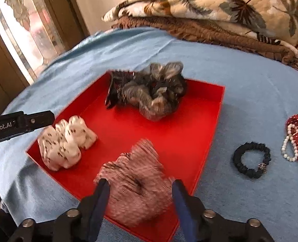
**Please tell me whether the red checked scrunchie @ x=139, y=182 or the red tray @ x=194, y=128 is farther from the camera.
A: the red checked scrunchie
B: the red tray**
B

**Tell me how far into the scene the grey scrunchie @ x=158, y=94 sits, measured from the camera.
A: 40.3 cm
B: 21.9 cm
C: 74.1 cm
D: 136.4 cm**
B

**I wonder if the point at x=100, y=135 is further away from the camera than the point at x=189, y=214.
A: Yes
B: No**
A

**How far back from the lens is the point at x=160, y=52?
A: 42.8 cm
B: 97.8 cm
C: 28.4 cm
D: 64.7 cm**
A

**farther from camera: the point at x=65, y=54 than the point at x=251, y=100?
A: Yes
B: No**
A

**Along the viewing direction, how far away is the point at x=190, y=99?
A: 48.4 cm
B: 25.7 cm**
B

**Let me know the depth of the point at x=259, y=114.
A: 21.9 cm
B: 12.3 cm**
A

